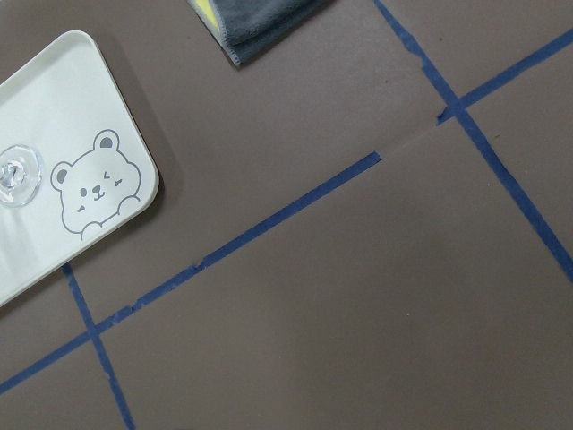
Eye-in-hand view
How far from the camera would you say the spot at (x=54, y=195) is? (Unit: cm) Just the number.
44.0

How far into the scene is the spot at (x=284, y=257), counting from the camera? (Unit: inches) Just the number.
14.3

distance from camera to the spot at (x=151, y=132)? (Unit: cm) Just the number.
41.6

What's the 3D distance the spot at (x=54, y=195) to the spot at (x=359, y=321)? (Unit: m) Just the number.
0.341

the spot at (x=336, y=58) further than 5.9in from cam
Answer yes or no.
yes

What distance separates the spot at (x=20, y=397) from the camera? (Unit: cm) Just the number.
42.6

